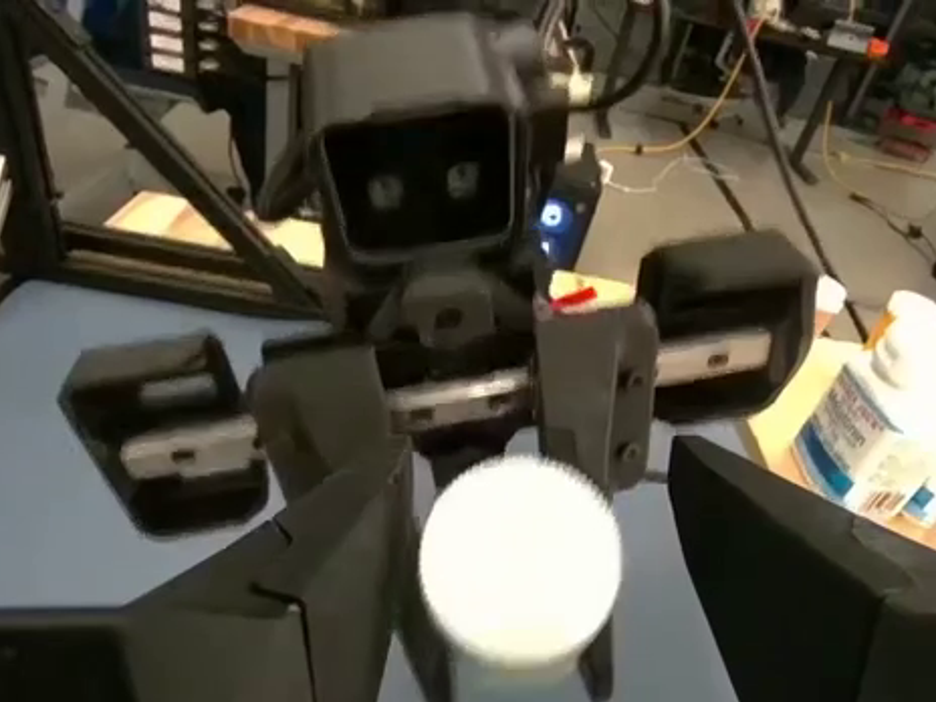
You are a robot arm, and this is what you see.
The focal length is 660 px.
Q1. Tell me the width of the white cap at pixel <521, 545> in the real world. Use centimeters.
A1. 2.5 centimeters

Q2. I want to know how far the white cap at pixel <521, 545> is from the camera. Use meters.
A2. 0.084 meters

